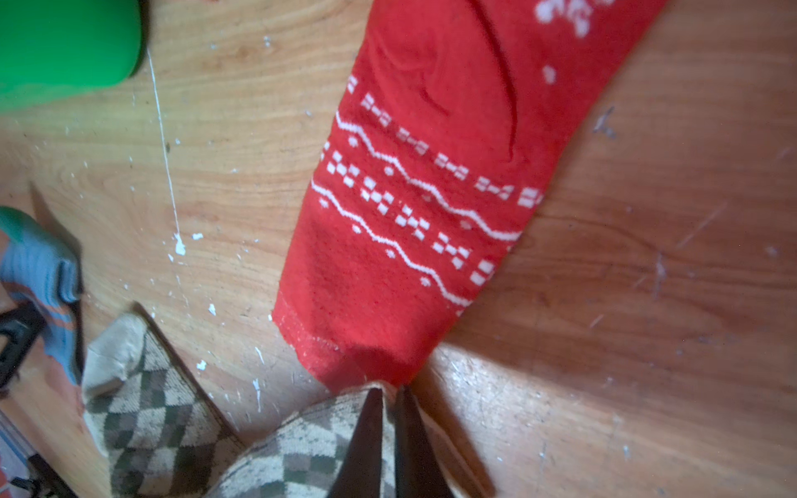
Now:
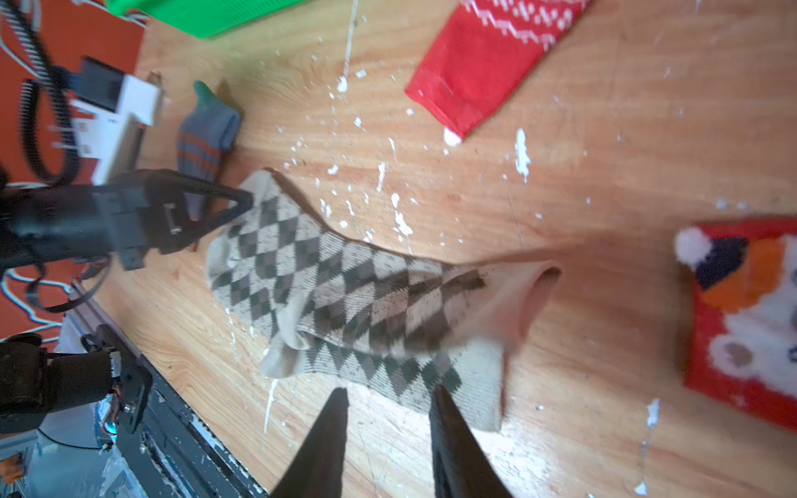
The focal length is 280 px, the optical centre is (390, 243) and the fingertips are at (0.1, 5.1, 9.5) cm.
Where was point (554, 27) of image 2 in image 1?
[467, 277]
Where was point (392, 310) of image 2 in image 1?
out of view
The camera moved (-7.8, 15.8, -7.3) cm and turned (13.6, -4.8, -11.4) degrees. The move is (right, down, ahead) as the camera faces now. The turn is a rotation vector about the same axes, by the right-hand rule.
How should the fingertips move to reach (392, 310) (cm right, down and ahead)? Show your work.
Match in image 1: out of view, so can't triangulate
Depth: about 19.7 cm
Right of the camera: about 0.1 cm
Down from the camera: about 4.4 cm
From the fingertips = (right, down, depth) - fingertips = (0.1, 4.4, 19.7) - (0.1, 5.1, 9.5) = (0.0, -0.7, 10.2) cm
Between the fingers? no
